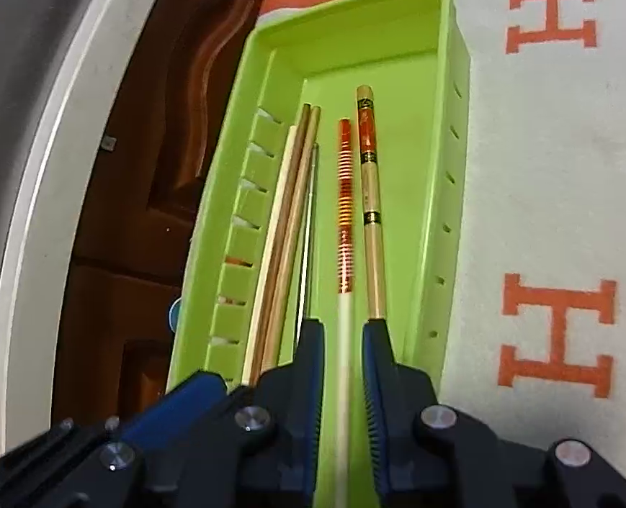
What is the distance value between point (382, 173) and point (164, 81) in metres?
0.242

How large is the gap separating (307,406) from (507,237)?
11.8 cm

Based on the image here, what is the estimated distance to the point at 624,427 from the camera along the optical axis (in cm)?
12.3

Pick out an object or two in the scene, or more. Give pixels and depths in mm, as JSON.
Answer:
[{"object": "striped chopstick", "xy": [343, 211], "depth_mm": 211}, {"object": "cloth", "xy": [592, 168], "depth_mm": 149}]

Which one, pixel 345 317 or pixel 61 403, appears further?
pixel 61 403

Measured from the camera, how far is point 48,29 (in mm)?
287

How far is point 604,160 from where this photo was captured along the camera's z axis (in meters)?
0.146

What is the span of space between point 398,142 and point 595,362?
13.3 centimetres

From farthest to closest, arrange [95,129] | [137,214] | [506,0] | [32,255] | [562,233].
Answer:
[137,214], [95,129], [32,255], [506,0], [562,233]

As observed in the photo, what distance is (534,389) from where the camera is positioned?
0.485ft

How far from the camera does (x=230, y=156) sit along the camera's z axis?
0.218m

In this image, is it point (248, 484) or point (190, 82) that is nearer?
point (248, 484)

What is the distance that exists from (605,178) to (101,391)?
0.363 meters

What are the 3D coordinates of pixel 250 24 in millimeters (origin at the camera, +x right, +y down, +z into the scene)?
(-70, -243, 421)

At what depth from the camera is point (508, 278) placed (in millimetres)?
164

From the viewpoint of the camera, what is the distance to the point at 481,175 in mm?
178

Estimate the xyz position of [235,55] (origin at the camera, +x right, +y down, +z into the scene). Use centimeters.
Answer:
(-8.2, -19.9, 40.9)

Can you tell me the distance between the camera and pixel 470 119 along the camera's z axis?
18.6 centimetres
